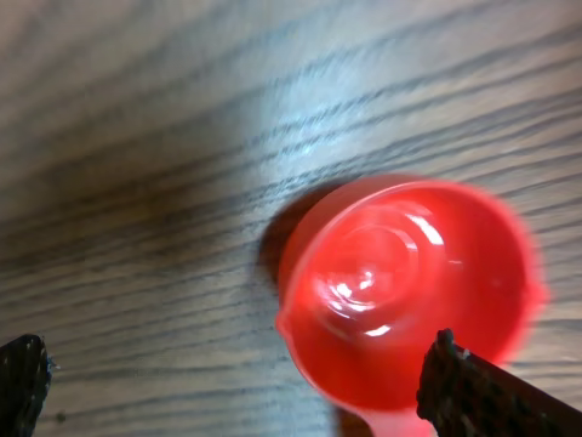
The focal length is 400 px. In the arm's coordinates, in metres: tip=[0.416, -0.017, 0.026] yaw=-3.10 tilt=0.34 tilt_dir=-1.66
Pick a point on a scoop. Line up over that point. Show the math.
Scoop: pixel (411, 260)
Going straight down, the gripper lands at: (234, 311)
Error right in the picture ≈ 0.055 m
Error up in the picture ≈ 0.018 m
Picture right, in the arm's axes = (cos(yaw), sin(yaw)) = (cos(-3.10), sin(-3.10)) = (-0.999, -0.042)
Picture up, in the arm's axes = (-sin(yaw), cos(yaw)) = (0.042, -0.999)
Move = error right × picture right + error up × picture up = 0.055 × (-0.999, -0.042) + 0.018 × (0.042, -0.999) = (-0.054, -0.020) m
Target = tip + move = (0.416, -0.017) + (-0.054, -0.020) = (0.362, -0.037) m
Distance to move = √((-0.054)² + (-0.020)²) = 0.058 m
Lined up before moving (within 0.02 m)? 0.058 ≥ 0.02, so no
